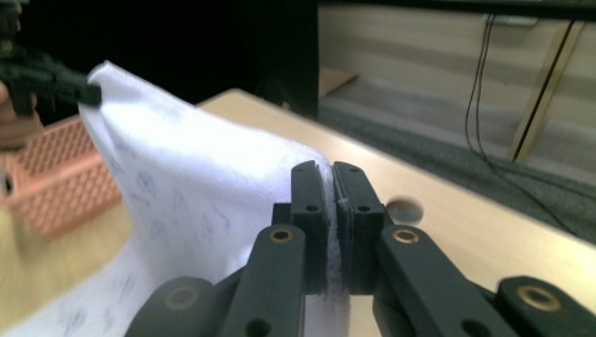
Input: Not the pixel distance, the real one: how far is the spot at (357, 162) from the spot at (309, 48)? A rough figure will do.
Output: about 1055 millimeters
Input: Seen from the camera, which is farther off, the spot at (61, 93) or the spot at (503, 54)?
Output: the spot at (503, 54)
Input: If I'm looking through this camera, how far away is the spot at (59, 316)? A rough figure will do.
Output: about 343 millimeters
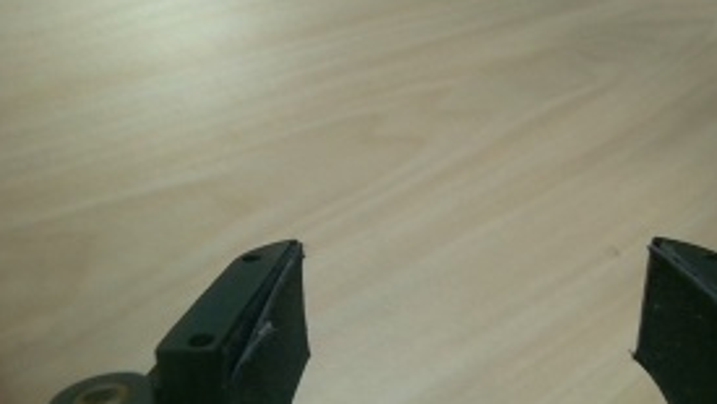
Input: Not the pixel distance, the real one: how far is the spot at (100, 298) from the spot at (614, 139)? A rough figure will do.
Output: about 234 millimeters
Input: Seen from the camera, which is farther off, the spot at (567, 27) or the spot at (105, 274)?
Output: the spot at (567, 27)
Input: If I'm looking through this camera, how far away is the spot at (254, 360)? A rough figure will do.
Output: about 77 millimeters
